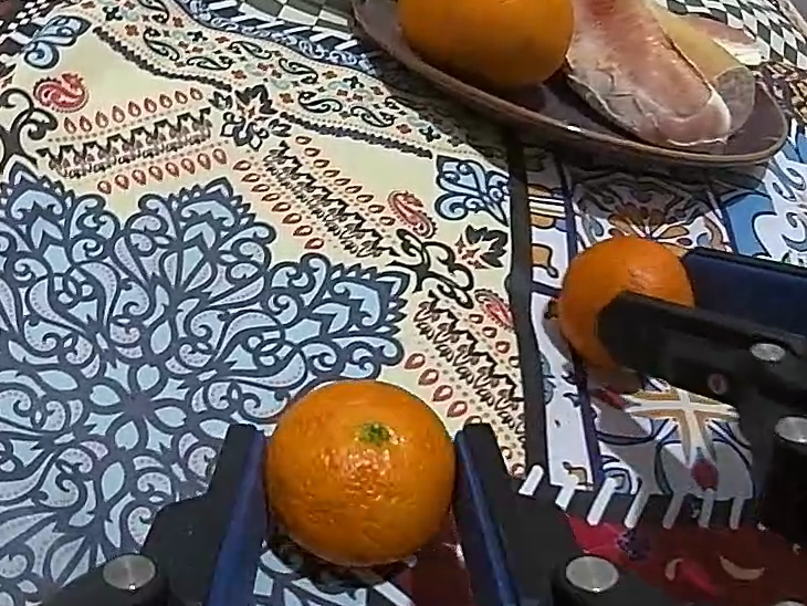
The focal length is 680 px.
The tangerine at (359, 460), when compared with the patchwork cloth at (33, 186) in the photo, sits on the right.
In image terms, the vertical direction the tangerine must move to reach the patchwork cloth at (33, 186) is up.
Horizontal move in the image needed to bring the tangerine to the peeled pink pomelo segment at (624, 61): right.
